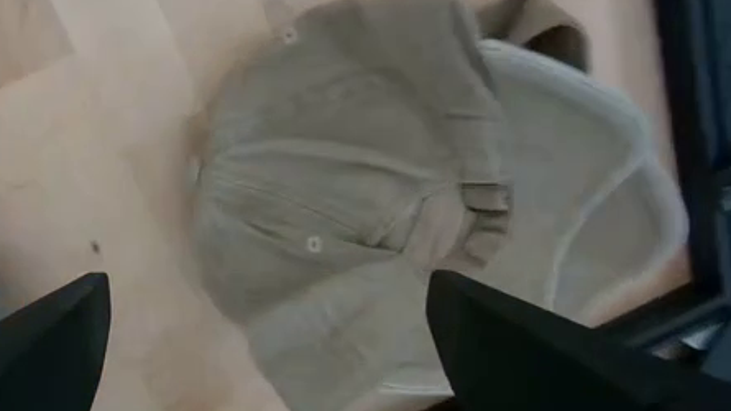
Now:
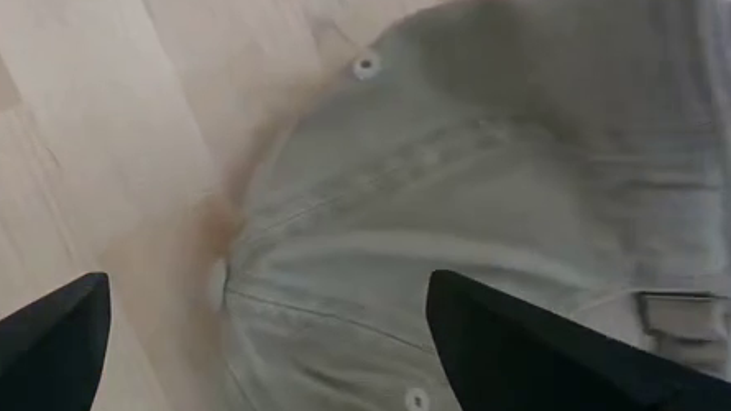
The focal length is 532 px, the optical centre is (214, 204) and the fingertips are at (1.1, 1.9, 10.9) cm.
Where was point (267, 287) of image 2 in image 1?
[226, 172]
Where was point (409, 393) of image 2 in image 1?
[310, 239]
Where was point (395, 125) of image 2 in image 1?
[309, 70]
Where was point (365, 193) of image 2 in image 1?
[289, 114]
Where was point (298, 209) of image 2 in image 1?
[246, 123]
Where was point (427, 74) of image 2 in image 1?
[328, 42]
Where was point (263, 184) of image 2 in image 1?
[224, 108]
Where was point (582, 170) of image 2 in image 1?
[425, 106]
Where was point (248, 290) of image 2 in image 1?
[214, 173]
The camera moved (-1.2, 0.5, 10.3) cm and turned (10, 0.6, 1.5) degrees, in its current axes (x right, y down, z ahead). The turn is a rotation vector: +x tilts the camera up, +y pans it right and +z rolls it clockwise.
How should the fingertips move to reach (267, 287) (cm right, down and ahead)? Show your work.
Match in image 1: (226, 172)
Lens distortion: small
Without the rotation = (226, 172) rotated by (-10, -0.6, -1.5) degrees = (221, 265)
Parallax in x = 221 - 267 = -46 px
Pixels from centre = 221 - 214 = 7 px
Depth = (focal length * move right - pixels from centre * move ahead) / parallax = (532 * (-1.2) - 7 * 10.3) / (-46) = (-638.4 - 72.1) / (-46) = -710.5 / (-46) = 15.4 cm
Right of the camera = (x - centre x) * depth / focal length = (267 - 214) * 15.4 / 532 = 1.5 cm
Down from the camera = (y - centre y) * depth / focal length = (287 - 204) * 15.4 / 532 = 2.4 cm
From the fingertips = (right, down, depth) - fingertips = (1.5, 2.4, 15.4) - (1.1, 1.9, 10.9) = (0.4, 0.5, 4.5) cm
Between the fingers? no
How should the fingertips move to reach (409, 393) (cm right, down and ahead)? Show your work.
Match in image 1: (310, 239)
Lens distortion: small
Without the rotation = (310, 239) rotated by (-10, -0.6, -1.5) degrees = (309, 332)
Parallax in x = 309 - 409 = -100 px
Pixels from centre = 309 - 214 = 95 px
Depth = (focal length * move right - pixels from centre * move ahead) / parallax = (532 * (-1.2) - 95 * 10.3) / (-100) = (-638.4 - 978.5) / (-100) = -1616.9 / (-100) = 16.2 cm
Right of the camera = (x - centre x) * depth / focal length = (409 - 214) * 16.2 / 532 = 5.9 cm
Down from the camera = (y - centre y) * depth / focal length = (393 - 204) * 16.2 / 532 = 5.8 cm
From the fingertips = (right, down, depth) - fingertips = (5.9, 5.8, 16.2) - (1.1, 1.9, 10.9) = (4.8, 3.9, 5.3) cm
Between the fingers? no
